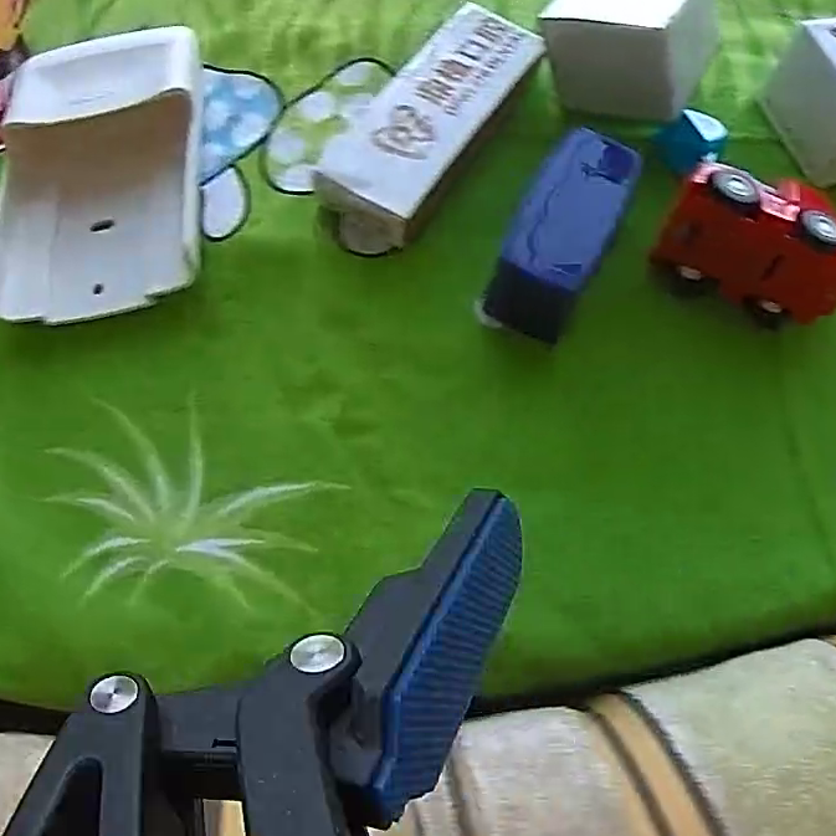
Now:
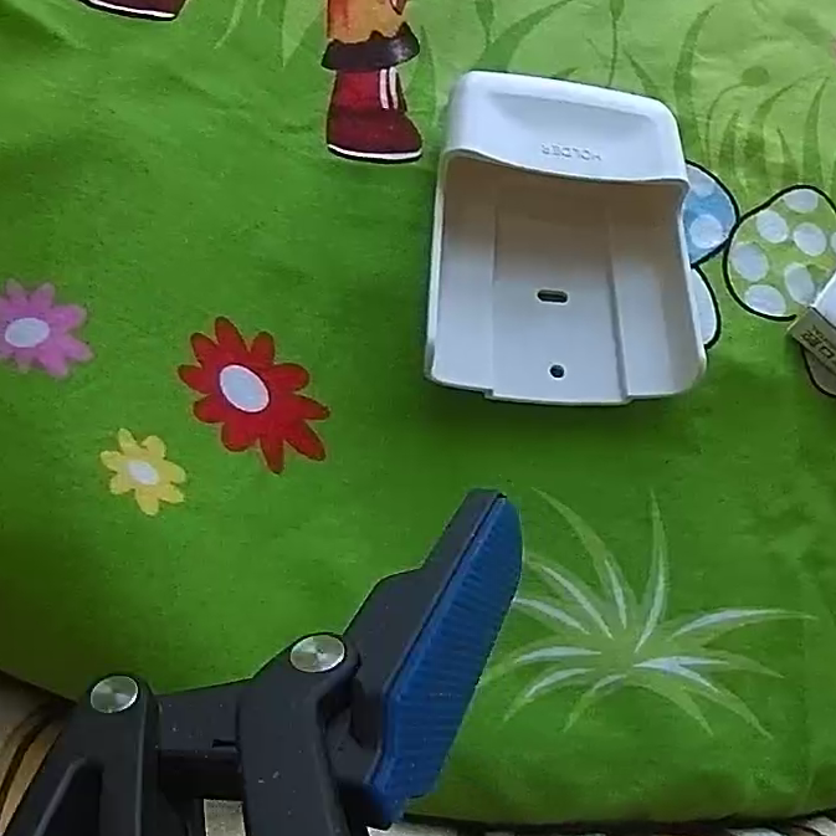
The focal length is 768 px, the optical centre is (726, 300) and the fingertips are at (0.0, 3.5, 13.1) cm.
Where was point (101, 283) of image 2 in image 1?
out of view
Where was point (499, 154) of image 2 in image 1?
[37, 117]
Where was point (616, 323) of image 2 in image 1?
[148, 235]
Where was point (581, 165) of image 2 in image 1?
[98, 104]
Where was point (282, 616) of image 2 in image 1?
out of view
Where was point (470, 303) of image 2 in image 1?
[32, 249]
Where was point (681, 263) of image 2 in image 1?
[186, 165]
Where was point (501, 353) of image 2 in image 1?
[55, 284]
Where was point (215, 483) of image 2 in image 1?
out of view
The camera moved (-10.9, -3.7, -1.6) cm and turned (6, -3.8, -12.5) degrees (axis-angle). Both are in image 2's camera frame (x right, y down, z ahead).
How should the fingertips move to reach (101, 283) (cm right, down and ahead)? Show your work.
In image 1: out of view, so can't triangulate
Depth by eye ≈ 11.5 cm
Right of the camera ≈ -12.4 cm
Down from the camera ≈ -0.3 cm
From the fingertips = (right, down, depth) − fingertips = (-12.4, -0.3, 11.5) − (0.0, 3.5, 13.1) = (-12.4, -3.8, -1.6) cm
If I closed now, would that point be between the fingertips? no
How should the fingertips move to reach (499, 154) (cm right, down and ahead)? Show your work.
In image 1: (37, 117)
Lens distortion: too large to triangulate
Depth by eye ≈ 17.3 cm
Right of the camera ≈ -5.3 cm
Down from the camera ≈ -3.4 cm
From the fingertips = (right, down, depth) − fingertips = (-5.3, -3.4, 17.3) − (0.0, 3.5, 13.1) = (-5.3, -6.9, 4.2) cm
If I closed now, would that point be between the fingertips? no
